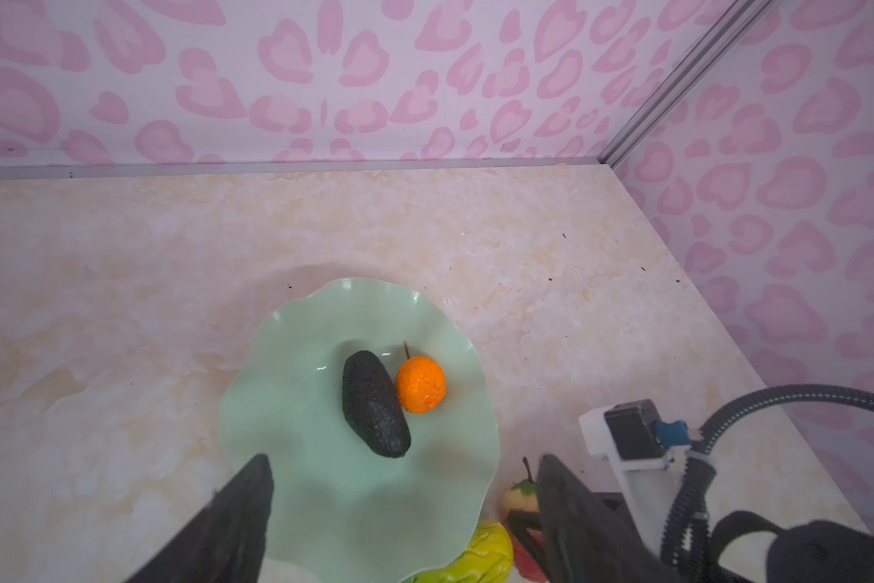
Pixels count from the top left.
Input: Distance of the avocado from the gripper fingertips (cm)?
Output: 20.3 centimeters.
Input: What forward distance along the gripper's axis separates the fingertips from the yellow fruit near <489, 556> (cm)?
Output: 8.4 centimeters.
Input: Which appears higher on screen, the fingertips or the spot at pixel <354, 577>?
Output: The fingertips.
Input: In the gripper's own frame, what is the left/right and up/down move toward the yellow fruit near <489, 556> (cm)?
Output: Right by 7.0 centimeters, down by 21.2 centimeters.
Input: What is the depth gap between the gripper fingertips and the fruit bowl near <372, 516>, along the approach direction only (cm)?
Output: 10.5 centimeters.
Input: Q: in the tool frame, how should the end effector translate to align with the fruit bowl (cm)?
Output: Left by 2.3 centimeters, down by 19.9 centimeters.
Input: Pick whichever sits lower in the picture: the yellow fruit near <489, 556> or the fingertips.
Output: The yellow fruit near <489, 556>.
